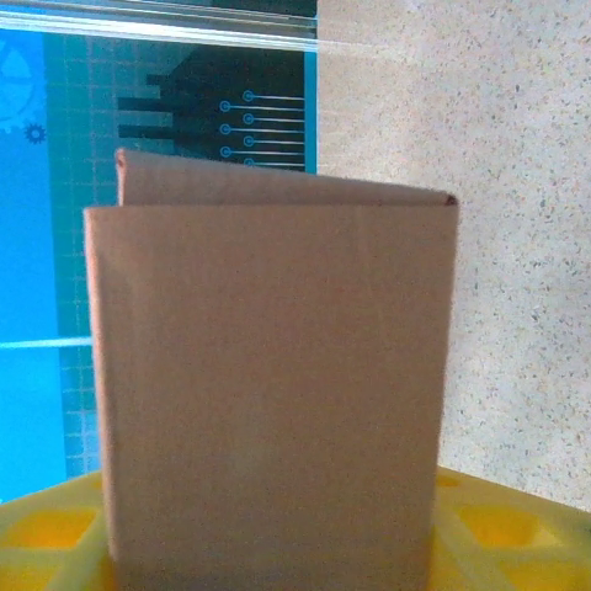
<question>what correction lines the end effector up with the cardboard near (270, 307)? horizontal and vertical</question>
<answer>Left 0.1 cm; up 4.6 cm.</answer>
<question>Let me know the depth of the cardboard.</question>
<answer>Roughly 5.8 cm.</answer>
